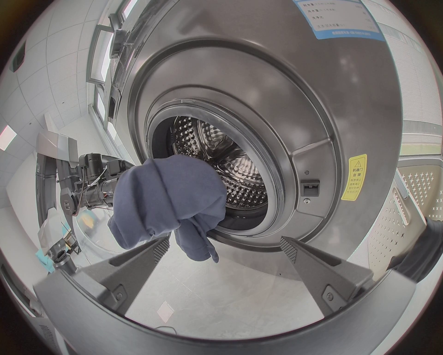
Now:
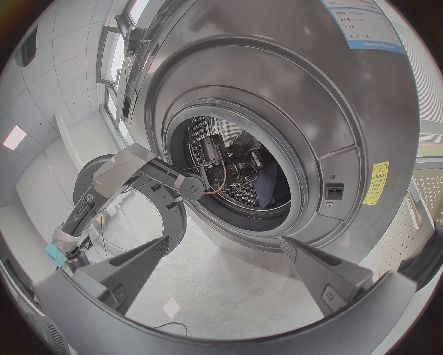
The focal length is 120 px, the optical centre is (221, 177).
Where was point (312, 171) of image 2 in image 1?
[286, 168]
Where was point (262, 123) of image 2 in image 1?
[233, 121]
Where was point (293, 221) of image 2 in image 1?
[272, 219]
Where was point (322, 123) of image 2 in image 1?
[292, 118]
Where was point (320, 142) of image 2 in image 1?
[292, 138]
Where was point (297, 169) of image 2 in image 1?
[270, 166]
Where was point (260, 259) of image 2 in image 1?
[247, 259]
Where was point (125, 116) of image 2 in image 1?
[111, 116]
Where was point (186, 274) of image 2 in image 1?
[175, 276]
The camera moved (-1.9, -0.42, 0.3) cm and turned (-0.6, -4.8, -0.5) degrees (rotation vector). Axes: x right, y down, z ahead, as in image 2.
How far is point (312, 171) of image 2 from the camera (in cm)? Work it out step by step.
Match in image 1: (286, 168)
Lens distortion: too large to triangulate
Depth by eye: about 11.2 cm
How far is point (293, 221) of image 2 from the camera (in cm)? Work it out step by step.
Match in image 1: (272, 219)
Lens distortion: too large to triangulate
Depth by eye: about 16.8 cm
